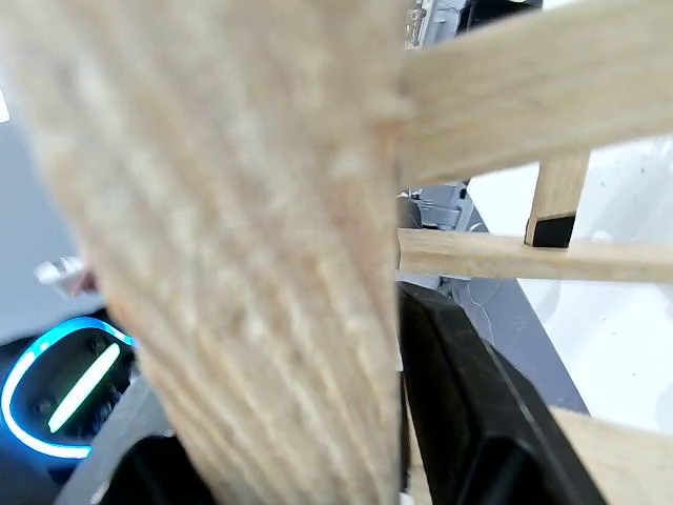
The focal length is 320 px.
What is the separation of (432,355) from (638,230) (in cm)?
32.2

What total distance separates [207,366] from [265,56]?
0.158 ft

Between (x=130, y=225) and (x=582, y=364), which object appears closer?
(x=130, y=225)

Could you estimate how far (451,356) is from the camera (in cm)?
6.0

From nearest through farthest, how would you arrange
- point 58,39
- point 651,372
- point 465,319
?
point 58,39
point 465,319
point 651,372

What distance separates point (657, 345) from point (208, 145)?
1.100 feet

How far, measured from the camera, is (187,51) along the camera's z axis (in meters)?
0.042

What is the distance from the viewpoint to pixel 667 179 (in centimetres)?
25.2

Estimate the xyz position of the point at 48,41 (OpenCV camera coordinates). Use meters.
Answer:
(-0.037, -0.030, 0.041)

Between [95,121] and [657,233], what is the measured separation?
0.361m

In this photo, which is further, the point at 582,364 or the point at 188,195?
the point at 582,364

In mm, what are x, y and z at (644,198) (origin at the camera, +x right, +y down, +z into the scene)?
(266, -63, 271)

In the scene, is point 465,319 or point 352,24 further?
point 465,319

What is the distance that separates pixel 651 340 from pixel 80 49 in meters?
0.356

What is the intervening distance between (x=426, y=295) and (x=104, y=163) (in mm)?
65

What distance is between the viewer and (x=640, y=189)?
27.6cm

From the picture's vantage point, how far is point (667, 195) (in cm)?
24.9

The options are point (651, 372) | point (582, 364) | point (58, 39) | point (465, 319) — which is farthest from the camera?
point (582, 364)

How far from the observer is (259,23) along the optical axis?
0.138 feet

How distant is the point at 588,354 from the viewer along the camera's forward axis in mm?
314

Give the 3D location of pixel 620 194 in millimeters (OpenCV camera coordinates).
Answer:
(270, -73, 298)

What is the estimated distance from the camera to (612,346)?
11.21 inches

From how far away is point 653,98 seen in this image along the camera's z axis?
51 millimetres
